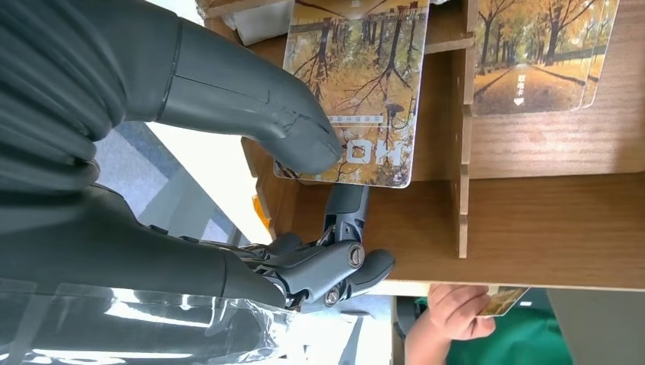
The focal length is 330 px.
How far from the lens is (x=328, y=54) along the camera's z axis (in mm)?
122

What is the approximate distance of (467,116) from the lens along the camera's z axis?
0.121 meters

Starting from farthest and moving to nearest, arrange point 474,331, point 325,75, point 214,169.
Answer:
point 474,331 > point 214,169 > point 325,75

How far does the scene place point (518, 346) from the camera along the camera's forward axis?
0.708m

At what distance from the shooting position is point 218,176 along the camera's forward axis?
36.6 cm

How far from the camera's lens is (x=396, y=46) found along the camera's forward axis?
113mm

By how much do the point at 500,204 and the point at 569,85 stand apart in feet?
0.211

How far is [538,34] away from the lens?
0.143 meters

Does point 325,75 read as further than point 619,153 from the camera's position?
No

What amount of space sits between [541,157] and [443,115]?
2.24 inches

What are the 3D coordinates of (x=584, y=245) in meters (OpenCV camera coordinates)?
(0.122, 0.028, 0.150)

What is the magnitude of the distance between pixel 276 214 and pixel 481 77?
125mm

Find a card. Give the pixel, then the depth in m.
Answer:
[502, 301], 0.468 m

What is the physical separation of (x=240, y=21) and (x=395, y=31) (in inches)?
2.60

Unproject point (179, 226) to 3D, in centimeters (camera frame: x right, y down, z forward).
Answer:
(-55.4, 15.8, 127.8)

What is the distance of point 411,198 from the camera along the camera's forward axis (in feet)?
0.623

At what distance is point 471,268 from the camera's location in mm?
158

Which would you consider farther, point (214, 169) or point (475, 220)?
point (214, 169)
